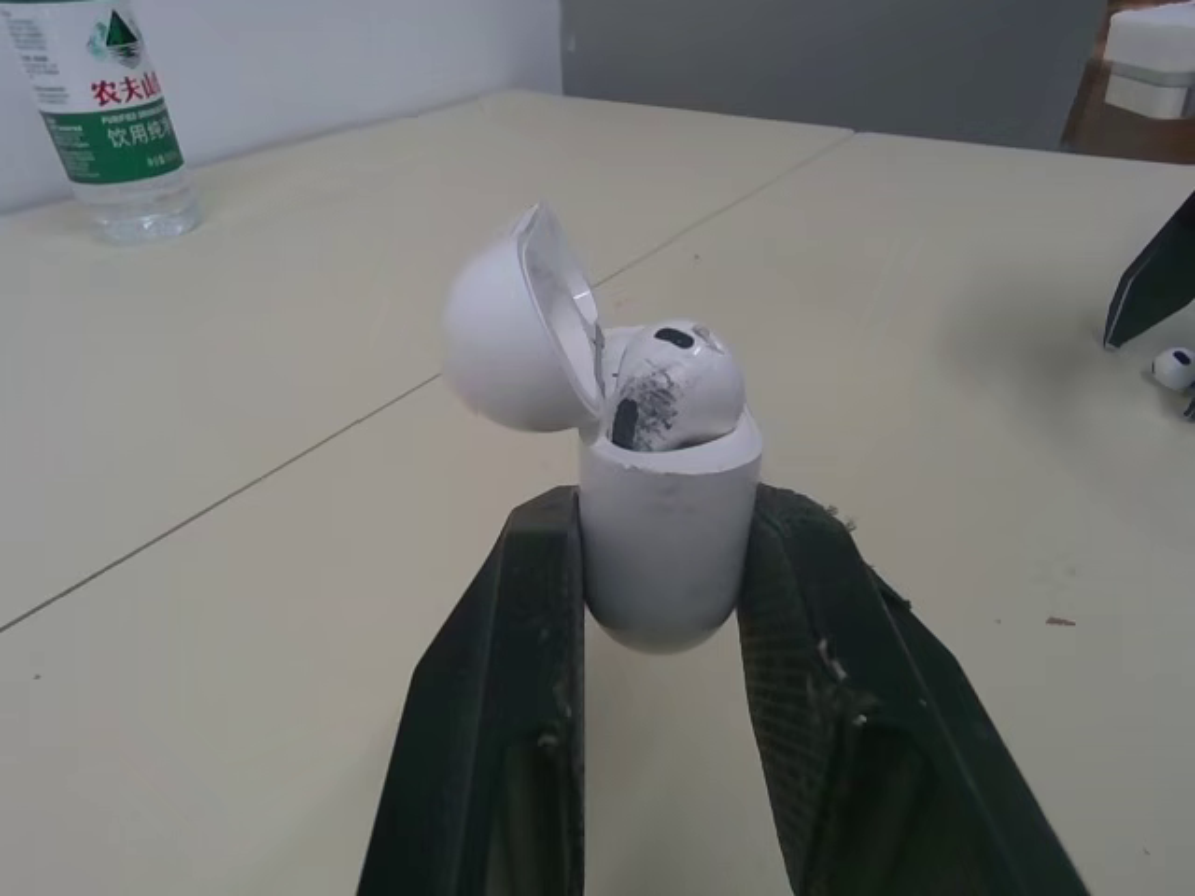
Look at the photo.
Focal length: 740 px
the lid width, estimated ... 1.6 centimetres.
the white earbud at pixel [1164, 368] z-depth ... 28.1 centimetres.
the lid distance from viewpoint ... 7.0 centimetres.
